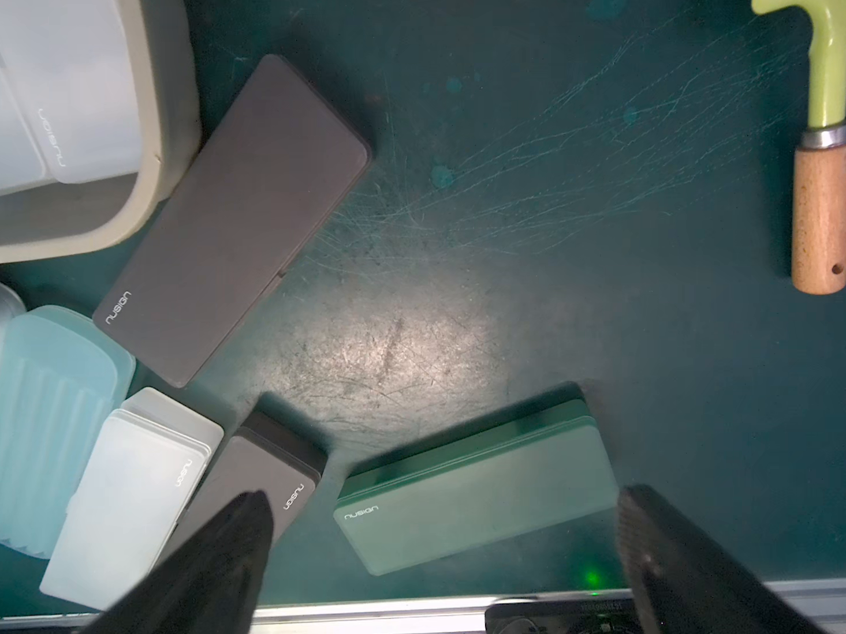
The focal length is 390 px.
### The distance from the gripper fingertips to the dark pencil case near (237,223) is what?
189 mm.

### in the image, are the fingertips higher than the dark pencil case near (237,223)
No.

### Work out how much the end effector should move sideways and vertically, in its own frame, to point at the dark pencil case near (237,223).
113 mm left and 28 mm up.

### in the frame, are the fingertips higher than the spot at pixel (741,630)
Yes.

